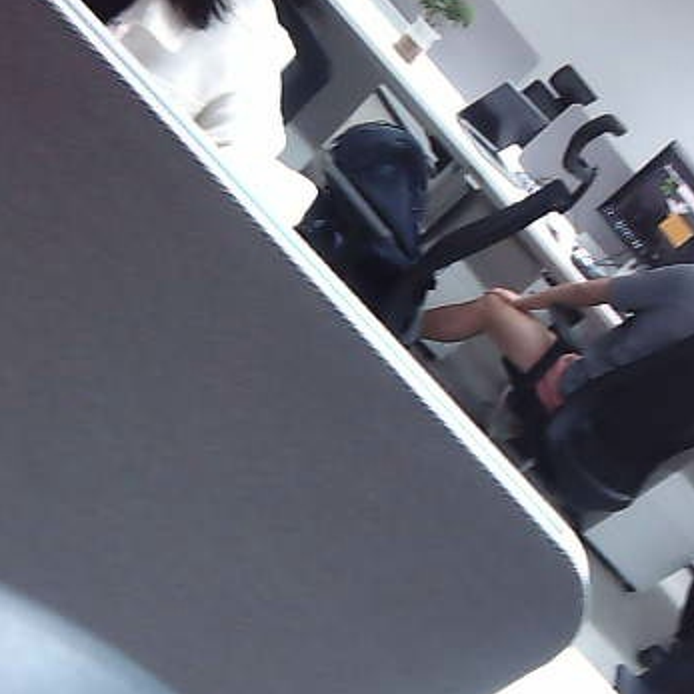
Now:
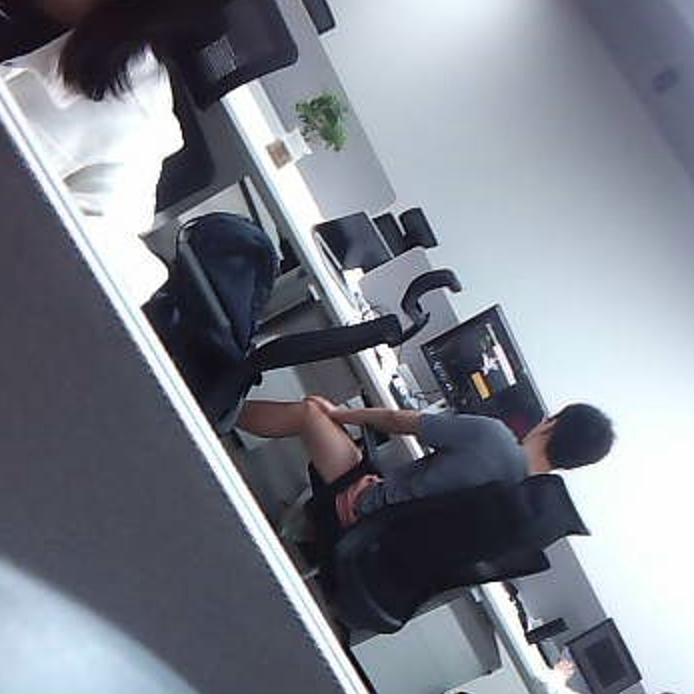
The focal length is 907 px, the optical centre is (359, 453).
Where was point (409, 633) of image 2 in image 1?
[643, 508]
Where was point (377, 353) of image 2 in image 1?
[549, 226]
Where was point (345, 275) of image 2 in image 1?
[501, 155]
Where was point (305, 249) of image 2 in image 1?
[454, 140]
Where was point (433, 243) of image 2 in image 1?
[591, 98]
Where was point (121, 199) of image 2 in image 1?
[246, 123]
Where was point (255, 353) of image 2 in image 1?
[423, 257]
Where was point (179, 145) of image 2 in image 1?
[291, 53]
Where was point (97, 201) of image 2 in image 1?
[224, 132]
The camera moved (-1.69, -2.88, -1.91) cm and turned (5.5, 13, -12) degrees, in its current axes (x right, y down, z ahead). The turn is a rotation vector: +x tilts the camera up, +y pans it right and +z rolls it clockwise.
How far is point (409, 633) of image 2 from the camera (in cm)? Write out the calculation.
Match in image 1: (643, 508)
Lens distortion: small
With the camera's turn undone = (643, 508) rotated by (-5.5, -13, 12) degrees = (406, 627)
Shift in y = 627 − 633 = -6 px, too small to triangulate
Estimated depth ≈ 375.6 cm
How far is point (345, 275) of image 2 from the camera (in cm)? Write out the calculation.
Match in image 1: (501, 155)
Lens distortion: small
With the camera's turn undone = (501, 155) rotated by (-5.5, -13, 12) degrees = (342, 266)
Shift in y = 266 − 275 = -9 px, too small to triangulate
Estimated depth ≈ 337.6 cm
